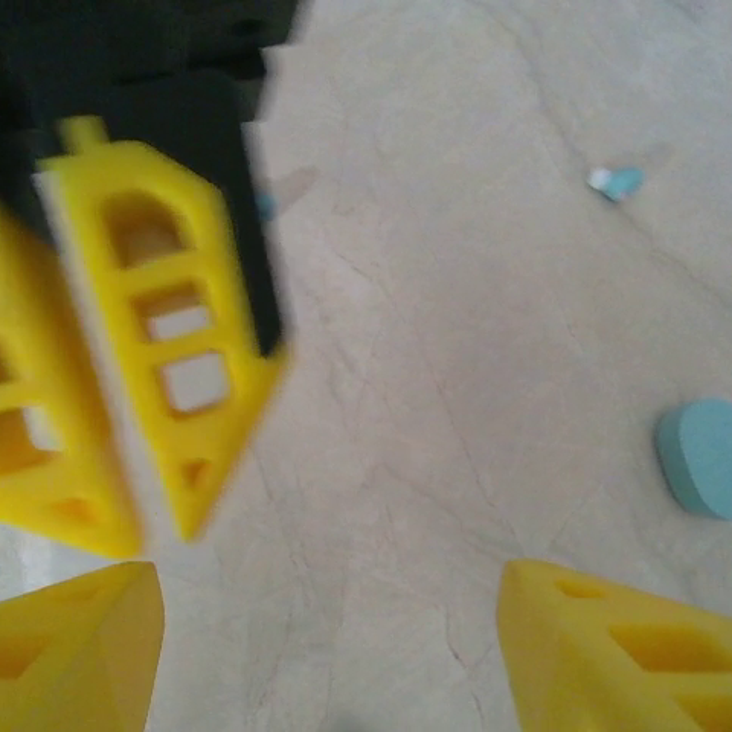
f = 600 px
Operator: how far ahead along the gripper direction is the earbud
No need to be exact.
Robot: About 11 in
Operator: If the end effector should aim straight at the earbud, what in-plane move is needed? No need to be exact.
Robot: Right 6 in and up 1 in
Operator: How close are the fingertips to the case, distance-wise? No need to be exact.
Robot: About 11 in
